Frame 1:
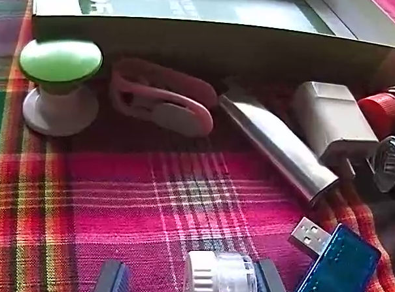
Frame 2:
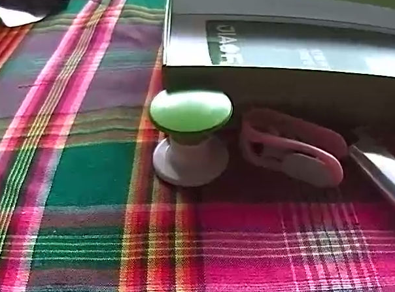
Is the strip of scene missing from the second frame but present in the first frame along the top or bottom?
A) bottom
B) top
A) bottom
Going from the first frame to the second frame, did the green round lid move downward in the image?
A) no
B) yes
B) yes
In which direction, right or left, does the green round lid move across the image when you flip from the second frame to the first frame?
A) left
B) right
A) left
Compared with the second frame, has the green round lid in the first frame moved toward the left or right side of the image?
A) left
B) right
A) left
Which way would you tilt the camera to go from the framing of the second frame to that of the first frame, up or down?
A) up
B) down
B) down
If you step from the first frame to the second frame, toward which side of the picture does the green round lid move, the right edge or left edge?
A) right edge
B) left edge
A) right edge
